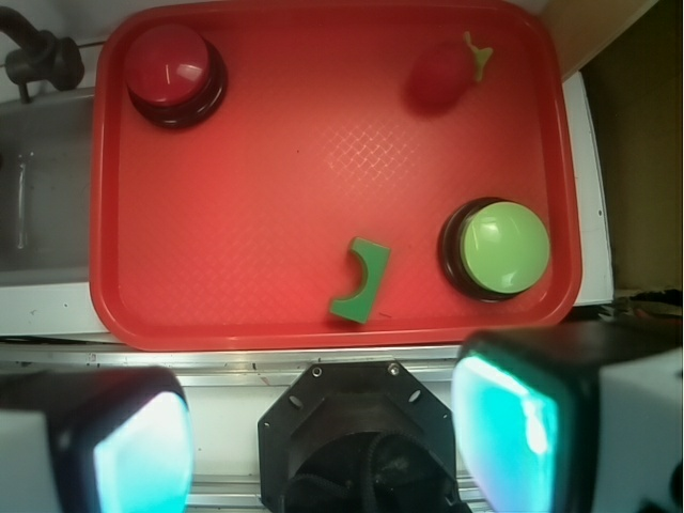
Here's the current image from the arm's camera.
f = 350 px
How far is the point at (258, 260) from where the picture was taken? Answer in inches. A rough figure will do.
11

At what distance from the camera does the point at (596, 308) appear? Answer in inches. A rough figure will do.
12

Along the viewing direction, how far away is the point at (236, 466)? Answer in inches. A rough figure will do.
11

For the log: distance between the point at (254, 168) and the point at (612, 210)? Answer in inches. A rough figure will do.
13

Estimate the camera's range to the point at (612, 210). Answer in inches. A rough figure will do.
12

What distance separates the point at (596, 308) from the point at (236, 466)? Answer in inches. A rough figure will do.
14

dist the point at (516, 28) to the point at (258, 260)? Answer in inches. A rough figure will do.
12

